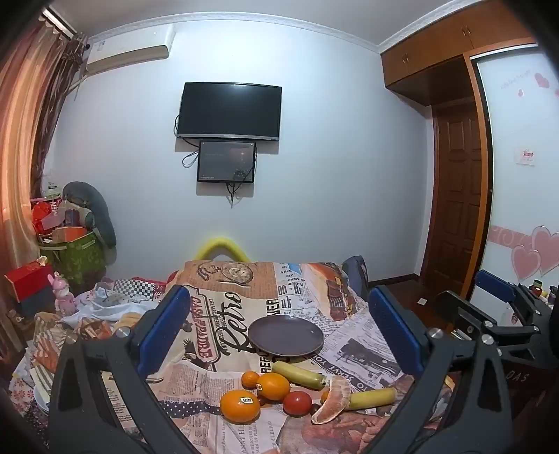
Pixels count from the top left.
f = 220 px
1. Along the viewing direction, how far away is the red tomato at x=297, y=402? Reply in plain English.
About 27 cm from the camera.
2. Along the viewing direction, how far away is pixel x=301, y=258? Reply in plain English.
About 172 cm from the camera.
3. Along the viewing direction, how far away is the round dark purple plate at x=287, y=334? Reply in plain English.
About 51 cm from the camera.
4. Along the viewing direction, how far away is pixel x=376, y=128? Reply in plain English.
About 166 cm from the camera.
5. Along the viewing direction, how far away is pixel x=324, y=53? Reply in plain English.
About 142 cm from the camera.
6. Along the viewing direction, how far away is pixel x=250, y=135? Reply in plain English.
About 138 cm from the camera.
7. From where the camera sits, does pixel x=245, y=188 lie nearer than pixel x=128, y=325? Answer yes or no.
No.
